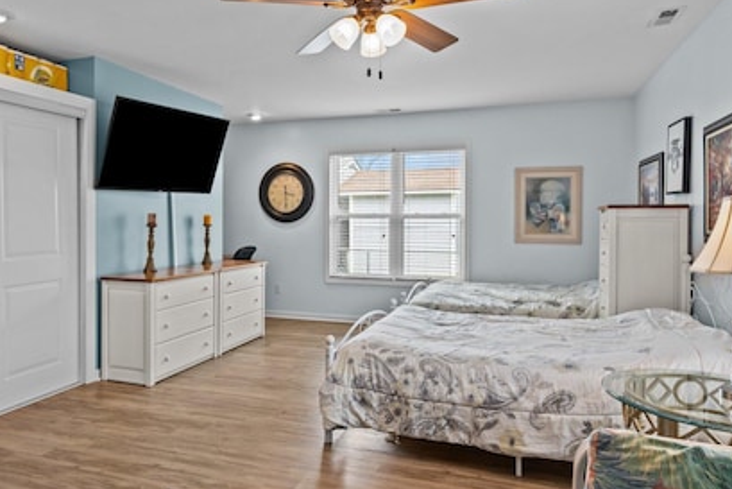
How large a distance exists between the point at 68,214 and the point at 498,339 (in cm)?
313

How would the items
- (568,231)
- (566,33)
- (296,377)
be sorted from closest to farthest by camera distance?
(566,33) < (296,377) < (568,231)

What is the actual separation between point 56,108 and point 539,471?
380 cm

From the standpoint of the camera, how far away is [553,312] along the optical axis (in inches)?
185

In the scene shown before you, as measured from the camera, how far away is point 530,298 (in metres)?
5.04

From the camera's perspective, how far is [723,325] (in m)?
3.25

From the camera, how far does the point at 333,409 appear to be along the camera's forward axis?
3.12 meters

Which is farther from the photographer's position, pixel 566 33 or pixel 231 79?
pixel 231 79

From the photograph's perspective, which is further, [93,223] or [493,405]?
[93,223]

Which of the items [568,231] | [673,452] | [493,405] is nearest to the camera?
[673,452]

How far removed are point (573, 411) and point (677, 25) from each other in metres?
2.46

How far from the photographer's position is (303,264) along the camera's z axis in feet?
22.9

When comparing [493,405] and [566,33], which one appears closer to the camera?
[493,405]

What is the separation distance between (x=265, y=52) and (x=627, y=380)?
3043 mm

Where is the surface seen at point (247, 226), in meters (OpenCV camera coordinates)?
(-1.57, -0.24, 7.22)

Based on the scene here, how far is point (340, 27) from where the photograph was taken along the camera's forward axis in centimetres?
228

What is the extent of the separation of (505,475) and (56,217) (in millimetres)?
3368

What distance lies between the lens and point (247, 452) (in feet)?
10.0

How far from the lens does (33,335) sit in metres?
3.72

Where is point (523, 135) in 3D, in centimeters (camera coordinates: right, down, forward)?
(168, -119, 618)

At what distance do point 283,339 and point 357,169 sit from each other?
88.1 inches

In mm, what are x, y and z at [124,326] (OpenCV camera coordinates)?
(-1850, 625, 4152)

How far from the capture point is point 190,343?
4.60 m
